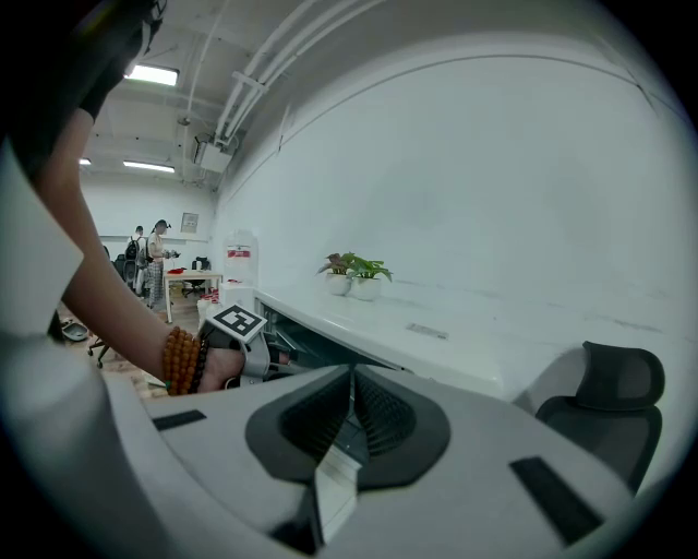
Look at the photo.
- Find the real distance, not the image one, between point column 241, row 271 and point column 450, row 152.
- Approx. 159.5 centimeters
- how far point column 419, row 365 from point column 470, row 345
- Approx. 7.4 centimeters
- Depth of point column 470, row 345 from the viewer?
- Approx. 14.7 centimeters
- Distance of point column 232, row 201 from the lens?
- Approx. 219.3 centimeters
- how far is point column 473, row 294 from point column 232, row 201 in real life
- Approx. 322.5 centimeters
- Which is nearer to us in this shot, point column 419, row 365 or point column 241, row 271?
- Point column 419, row 365
